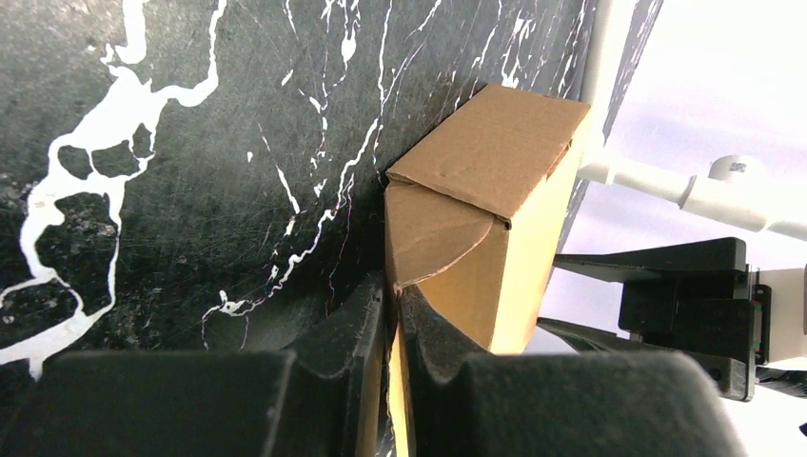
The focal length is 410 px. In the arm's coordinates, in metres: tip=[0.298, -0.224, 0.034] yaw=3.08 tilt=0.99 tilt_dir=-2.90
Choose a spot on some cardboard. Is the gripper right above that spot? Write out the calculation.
Cardboard: at (478, 192)
Where the gripper would land: (348, 262)
Offset right in the image: about 0.028 m
Offset up in the image: about 0.030 m
Image right, in the arm's axes = (cos(yaw), sin(yaw)) = (cos(3.08), sin(3.08)) = (-0.998, 0.062)
Image up, in the arm's axes = (-sin(yaw), cos(yaw)) = (-0.062, -0.998)
Move = offset right * image right + offset up * image up = 0.028 * (-0.998, 0.062) + 0.030 * (-0.062, -0.998) = (-0.030, -0.028) m
Target = tip + move = (0.298, -0.224) + (-0.030, -0.028) = (0.268, -0.252) m
Distance to move = sqrt((-0.030)^2 + (-0.028)^2) = 0.041 m
Lined up (within 0.02 m)? 0.041 >= 0.02, so no
